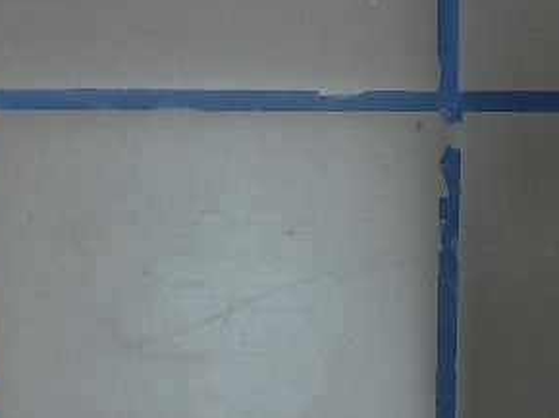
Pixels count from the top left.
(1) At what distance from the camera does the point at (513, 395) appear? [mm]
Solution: Maybe 441 mm.
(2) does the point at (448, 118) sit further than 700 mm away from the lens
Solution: nope
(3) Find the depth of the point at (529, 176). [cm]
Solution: It's roughly 42.3 cm from the lens.
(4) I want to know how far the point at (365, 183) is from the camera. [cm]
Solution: 43.6 cm, roughly.
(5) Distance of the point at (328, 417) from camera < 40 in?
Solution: yep
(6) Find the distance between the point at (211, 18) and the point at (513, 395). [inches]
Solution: Somewhere around 9.4 in.
